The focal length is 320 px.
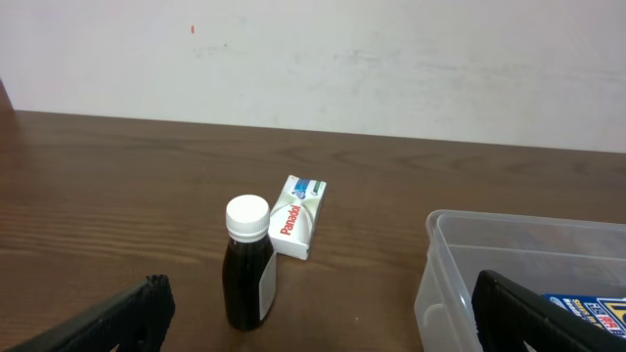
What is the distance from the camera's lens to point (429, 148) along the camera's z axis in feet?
1.961

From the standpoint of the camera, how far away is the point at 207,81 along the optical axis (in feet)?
1.869

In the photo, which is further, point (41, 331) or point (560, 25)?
point (560, 25)

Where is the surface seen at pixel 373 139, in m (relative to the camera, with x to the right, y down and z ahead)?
(0.110, -0.072, 0.609)

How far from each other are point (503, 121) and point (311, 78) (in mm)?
373

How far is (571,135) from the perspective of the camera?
61.5cm

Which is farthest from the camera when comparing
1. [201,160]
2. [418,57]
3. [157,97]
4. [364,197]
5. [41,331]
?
[157,97]

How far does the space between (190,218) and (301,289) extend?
0.543ft

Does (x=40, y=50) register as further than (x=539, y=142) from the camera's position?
No

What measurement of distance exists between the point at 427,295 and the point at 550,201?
0.348 metres

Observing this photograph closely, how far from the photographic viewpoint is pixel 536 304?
0.230 ft

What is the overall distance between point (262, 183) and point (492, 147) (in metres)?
0.463

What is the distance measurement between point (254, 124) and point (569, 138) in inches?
24.29

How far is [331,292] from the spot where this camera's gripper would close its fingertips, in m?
0.219

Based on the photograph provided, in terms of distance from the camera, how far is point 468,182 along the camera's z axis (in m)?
0.500

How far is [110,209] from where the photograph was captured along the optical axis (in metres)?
0.378

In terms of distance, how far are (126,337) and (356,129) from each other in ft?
1.866

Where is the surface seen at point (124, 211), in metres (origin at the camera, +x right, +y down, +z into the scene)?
(-0.228, 0.042, 0.376)

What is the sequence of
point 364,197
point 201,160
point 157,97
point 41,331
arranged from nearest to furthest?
point 41,331, point 364,197, point 201,160, point 157,97

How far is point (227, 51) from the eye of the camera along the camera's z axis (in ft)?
1.775

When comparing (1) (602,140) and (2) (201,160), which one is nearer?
(2) (201,160)

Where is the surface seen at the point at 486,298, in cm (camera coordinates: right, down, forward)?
(4.8, 3.4, 8.8)

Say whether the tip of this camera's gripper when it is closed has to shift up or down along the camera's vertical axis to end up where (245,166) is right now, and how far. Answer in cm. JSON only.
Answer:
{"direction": "up", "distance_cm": 4.9}

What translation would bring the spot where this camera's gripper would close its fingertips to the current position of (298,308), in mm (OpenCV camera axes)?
(-14, 84, 188)

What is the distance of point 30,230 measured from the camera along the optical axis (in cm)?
33.9

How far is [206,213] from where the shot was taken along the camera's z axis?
0.386 metres

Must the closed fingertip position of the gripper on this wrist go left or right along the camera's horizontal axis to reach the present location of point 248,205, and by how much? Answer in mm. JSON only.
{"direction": "left", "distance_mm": 45}
